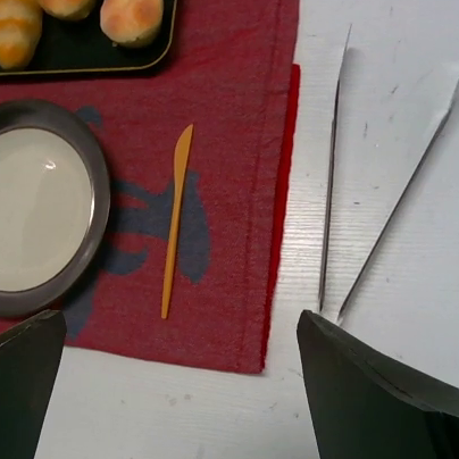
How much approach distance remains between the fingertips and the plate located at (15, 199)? ~272 millimetres
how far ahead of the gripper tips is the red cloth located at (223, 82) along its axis ~335 millimetres
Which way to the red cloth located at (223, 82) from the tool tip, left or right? Right
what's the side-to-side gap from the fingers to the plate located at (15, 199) Left by 190 millimetres
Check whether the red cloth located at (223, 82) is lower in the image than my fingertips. No
